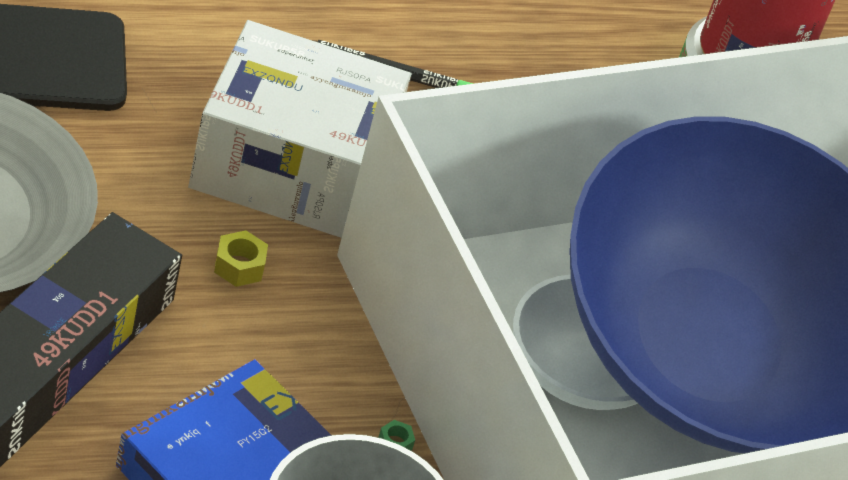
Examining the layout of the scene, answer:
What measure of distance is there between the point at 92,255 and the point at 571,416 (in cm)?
26.2

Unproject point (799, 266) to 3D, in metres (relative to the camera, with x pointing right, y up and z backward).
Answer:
(0.202, -0.014, -1.293)

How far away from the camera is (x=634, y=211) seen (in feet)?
4.172

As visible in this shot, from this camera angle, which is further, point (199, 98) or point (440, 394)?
point (199, 98)

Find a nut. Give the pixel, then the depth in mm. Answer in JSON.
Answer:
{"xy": [243, 249], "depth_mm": 1286}

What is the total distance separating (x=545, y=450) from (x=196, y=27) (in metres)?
0.424

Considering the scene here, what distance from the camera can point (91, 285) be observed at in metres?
1.204

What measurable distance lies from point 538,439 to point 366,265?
0.654ft

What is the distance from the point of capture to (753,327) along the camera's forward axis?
127.8cm

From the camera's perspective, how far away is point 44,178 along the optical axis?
1286mm

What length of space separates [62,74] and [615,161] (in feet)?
1.063

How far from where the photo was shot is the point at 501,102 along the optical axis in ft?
4.110

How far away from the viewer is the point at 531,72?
144.2 cm

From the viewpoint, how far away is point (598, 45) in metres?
1.472

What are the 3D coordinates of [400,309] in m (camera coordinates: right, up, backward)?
(-0.012, -0.036, -1.234)

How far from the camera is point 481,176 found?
1.293 m

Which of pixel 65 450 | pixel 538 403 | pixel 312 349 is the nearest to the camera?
pixel 538 403

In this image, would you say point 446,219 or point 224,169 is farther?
point 224,169
